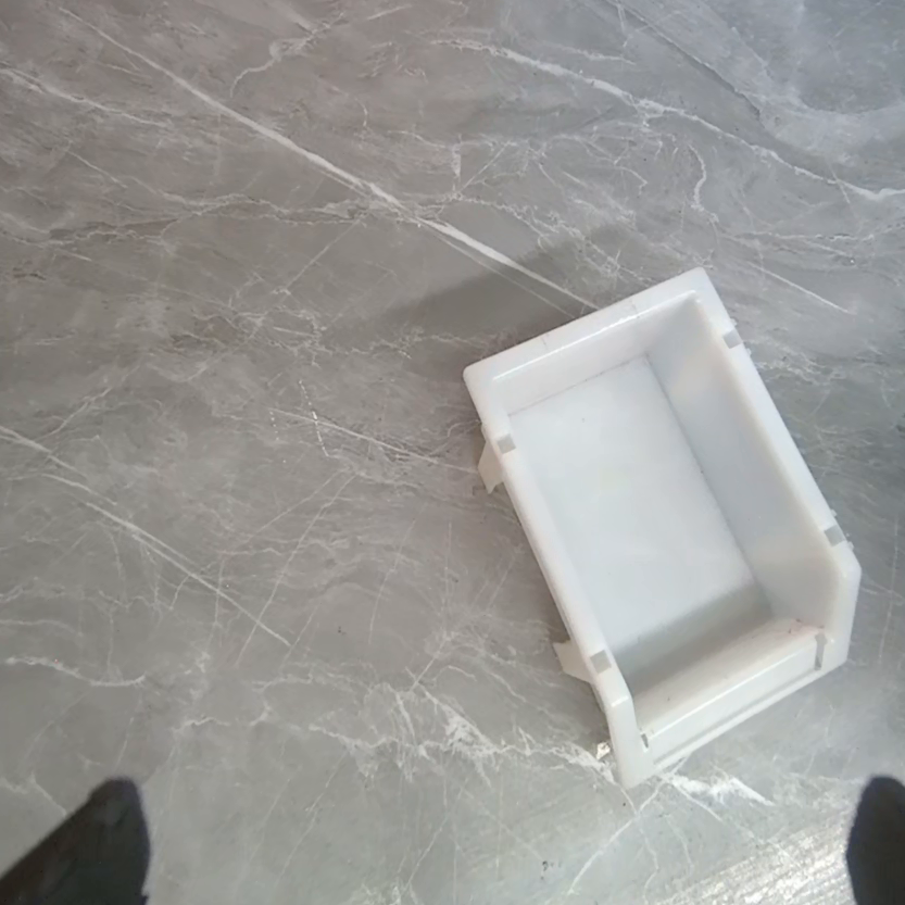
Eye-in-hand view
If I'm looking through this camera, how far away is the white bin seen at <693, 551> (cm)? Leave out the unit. 37.2
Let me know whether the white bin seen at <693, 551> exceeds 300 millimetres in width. No.
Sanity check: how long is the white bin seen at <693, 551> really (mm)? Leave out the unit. 182
